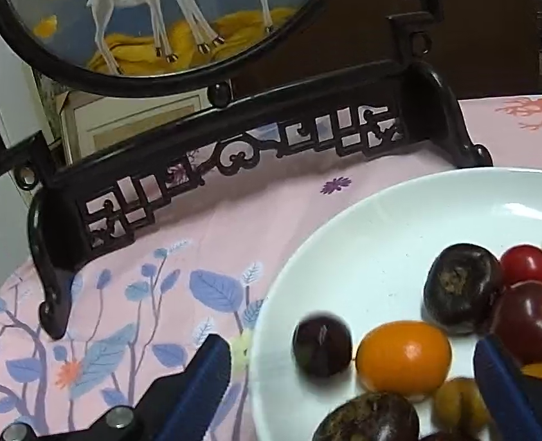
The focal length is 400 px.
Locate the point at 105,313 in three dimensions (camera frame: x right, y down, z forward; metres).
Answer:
(-0.128, 0.068, 0.277)

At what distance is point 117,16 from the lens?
249 mm

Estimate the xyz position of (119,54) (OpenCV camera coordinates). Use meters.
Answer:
(-0.118, -0.122, 0.262)

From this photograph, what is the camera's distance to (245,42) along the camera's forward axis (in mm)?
284

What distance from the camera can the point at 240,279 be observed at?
26.4 centimetres

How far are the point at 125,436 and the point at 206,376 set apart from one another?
0.032 meters

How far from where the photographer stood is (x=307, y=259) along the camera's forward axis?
0.215m

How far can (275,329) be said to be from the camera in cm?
18.2

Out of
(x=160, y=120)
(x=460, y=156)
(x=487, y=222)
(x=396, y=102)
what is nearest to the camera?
(x=487, y=222)

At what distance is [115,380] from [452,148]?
0.315m

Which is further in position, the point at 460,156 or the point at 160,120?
the point at 160,120

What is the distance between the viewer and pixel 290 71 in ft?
3.308

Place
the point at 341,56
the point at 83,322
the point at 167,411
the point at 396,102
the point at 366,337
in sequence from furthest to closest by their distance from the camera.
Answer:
the point at 341,56 > the point at 396,102 > the point at 83,322 > the point at 366,337 > the point at 167,411

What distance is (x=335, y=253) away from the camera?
8.75 inches

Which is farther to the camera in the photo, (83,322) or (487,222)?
(83,322)

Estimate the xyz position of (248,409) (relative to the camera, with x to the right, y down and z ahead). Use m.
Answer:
(-0.014, 0.090, 0.176)

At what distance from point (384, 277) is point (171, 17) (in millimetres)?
236

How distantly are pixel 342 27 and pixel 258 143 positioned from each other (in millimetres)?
762

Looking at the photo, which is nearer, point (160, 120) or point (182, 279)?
point (182, 279)

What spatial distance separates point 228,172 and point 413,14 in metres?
0.208

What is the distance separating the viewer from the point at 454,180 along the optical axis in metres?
0.241

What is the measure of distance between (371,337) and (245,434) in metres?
0.076

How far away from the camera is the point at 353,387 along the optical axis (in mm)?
166
